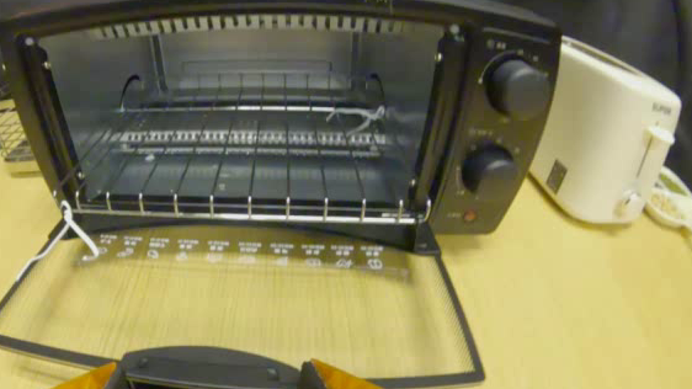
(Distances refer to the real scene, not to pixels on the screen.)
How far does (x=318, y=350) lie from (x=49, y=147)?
22.2 cm

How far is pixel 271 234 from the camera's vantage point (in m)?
0.281

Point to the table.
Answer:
(565, 345)

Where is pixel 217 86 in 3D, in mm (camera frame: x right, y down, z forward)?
(-132, -137, 408)

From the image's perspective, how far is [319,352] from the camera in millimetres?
205

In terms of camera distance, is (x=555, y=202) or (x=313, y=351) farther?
(x=555, y=202)

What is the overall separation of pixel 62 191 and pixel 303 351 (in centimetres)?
19.9

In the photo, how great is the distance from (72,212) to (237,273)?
0.125 m

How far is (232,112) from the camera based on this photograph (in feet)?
1.235

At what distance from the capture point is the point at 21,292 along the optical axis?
0.197m

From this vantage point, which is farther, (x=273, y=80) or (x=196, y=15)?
(x=273, y=80)

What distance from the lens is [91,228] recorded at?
0.810 ft

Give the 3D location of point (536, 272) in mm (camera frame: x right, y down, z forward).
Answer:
(153, 63, 284)

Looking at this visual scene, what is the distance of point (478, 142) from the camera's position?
0.768 ft

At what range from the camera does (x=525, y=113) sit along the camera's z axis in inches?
8.37

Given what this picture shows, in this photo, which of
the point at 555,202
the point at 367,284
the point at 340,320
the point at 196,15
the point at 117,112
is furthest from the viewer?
the point at 555,202

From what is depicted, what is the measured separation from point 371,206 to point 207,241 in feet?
0.383

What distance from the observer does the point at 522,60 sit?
203 mm
